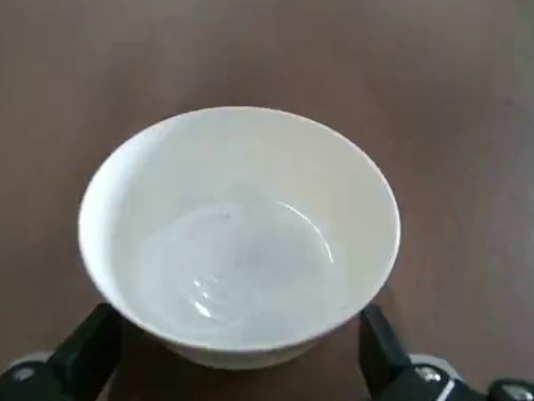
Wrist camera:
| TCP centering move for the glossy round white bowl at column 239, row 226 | 0.00 m to the left, 0.02 m up |
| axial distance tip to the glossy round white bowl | 0.04 m |
